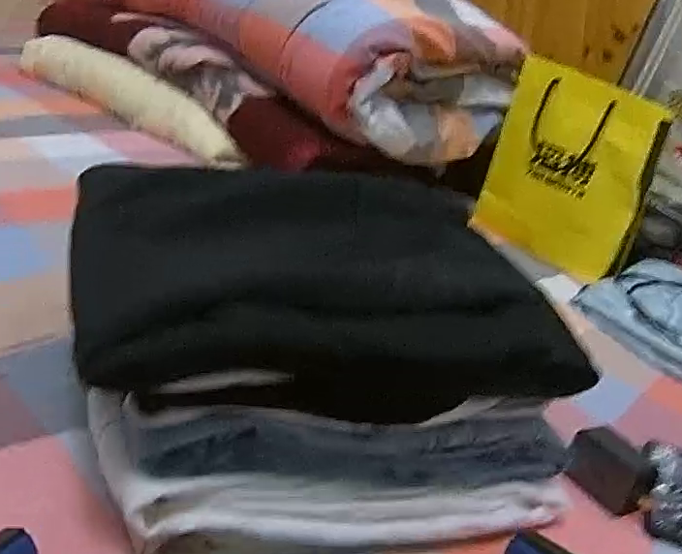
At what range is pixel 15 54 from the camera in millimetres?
1115

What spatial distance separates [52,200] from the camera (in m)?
0.60

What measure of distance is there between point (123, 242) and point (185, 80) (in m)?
0.64

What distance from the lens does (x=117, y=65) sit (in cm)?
94.1

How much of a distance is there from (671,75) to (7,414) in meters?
0.98

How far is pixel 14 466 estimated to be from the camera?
0.995 ft

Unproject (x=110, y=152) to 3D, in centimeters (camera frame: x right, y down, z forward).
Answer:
(-24.9, -14.1, 75.7)

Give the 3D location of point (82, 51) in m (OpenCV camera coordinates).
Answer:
(-0.372, -0.342, 0.982)

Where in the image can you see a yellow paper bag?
(572,179)

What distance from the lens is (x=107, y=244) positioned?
308 mm

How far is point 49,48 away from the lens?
3.312 ft

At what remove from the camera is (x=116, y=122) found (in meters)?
0.86

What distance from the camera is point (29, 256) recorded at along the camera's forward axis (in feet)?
1.61

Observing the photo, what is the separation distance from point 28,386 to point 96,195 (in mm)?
111
